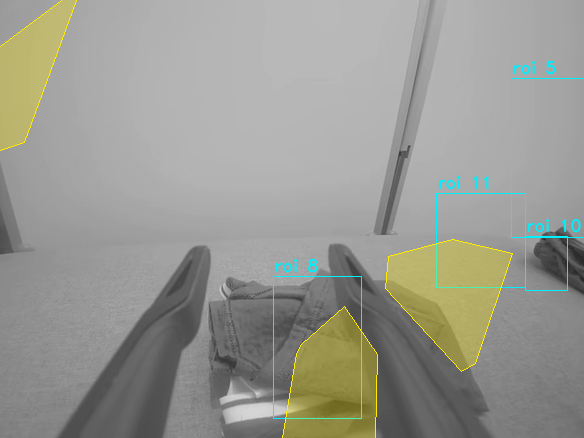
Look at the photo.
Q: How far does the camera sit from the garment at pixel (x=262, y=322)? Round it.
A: About 0.24 m.
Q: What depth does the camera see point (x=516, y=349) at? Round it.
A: About 0.31 m.
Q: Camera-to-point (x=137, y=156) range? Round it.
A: About 0.67 m.
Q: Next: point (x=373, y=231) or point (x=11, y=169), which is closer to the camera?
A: Point (x=11, y=169).
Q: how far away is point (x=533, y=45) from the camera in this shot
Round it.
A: About 0.81 m.
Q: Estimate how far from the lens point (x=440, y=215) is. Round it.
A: About 0.97 m.
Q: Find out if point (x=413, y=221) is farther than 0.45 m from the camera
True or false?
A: True.
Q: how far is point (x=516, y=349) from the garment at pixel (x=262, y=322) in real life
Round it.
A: About 0.27 m.
